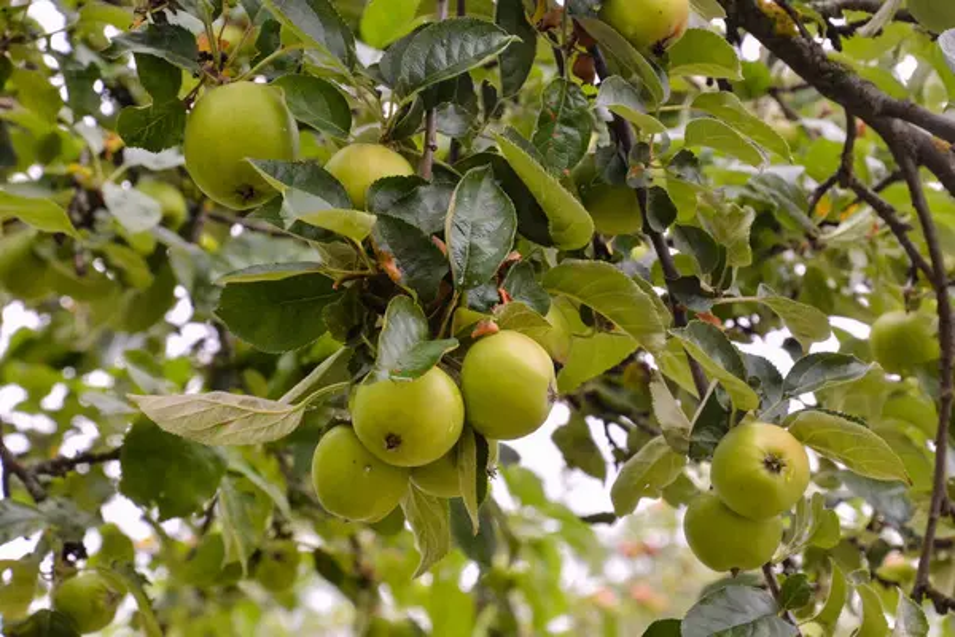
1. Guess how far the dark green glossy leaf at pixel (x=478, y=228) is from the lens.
Estimated at 85.8cm.
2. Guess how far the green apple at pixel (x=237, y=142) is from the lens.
Estimated at 91.5cm.
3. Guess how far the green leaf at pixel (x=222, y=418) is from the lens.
Estimated at 87.0cm.
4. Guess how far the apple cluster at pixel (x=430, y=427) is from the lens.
Estimated at 82.8cm.
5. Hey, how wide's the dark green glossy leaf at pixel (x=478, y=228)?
Around 3.6cm, I'd say.
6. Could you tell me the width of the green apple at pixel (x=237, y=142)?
Around 6.3cm across.
